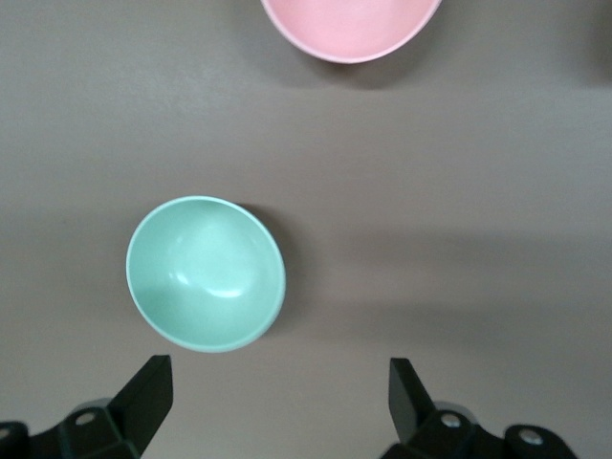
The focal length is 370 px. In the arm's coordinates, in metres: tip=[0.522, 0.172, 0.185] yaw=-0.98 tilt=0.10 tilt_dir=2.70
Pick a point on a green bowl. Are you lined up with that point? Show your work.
Green bowl: at (205, 270)
Spot straight below the gripper: (312, 259)
Offset right in the picture ≈ -0.105 m
Offset up in the picture ≈ -0.011 m
Picture right, in the arm's axes = (cos(yaw), sin(yaw)) = (cos(-0.98), sin(-0.98)) = (0.557, -0.830)
Picture up, in the arm's axes = (-sin(yaw), cos(yaw)) = (0.830, 0.557)
Move = offset right × picture right + offset up × picture up = -0.105 × (0.557, -0.830) + (-0.011) × (0.830, 0.557) = (-0.068, 0.081) m
Goal = tip + move = (0.522, 0.172) + (-0.068, 0.081) = (0.454, 0.253) m
Length of the move = √((-0.068)² + 0.081²) = 0.106 m
Lined up (within 0.02 m)? 0.106 ≥ 0.02, so no
